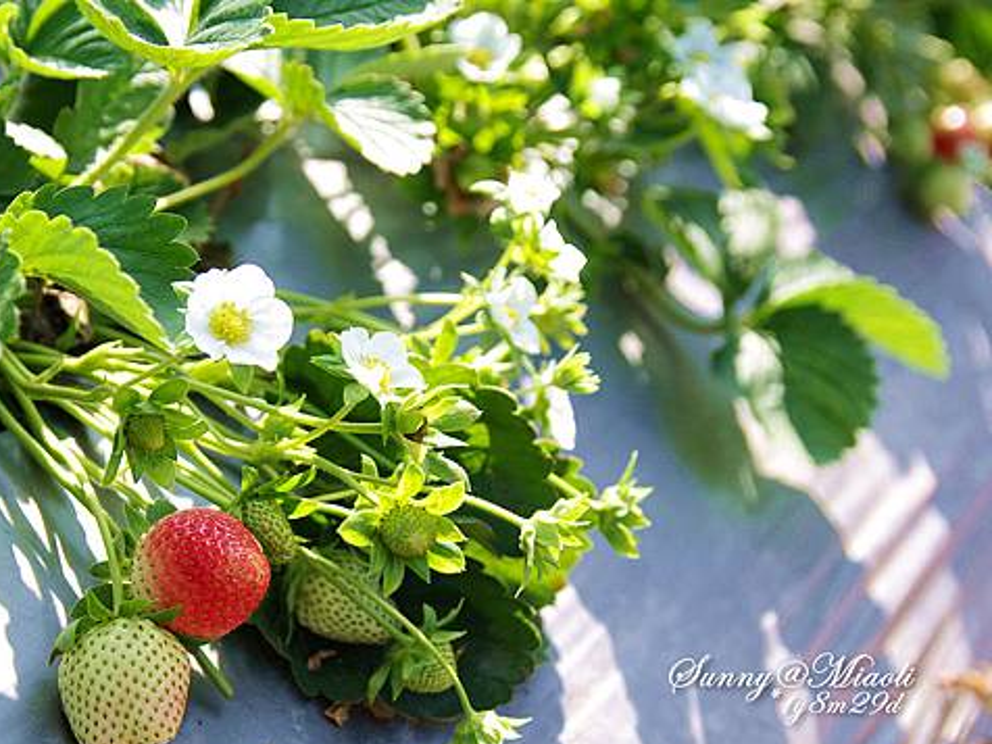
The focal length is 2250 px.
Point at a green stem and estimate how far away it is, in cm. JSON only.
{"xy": [84, 494], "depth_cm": 58.8}
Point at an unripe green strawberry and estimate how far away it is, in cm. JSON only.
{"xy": [124, 688], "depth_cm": 54.5}
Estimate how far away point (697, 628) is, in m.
0.711
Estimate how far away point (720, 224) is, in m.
0.816
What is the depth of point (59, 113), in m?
0.641
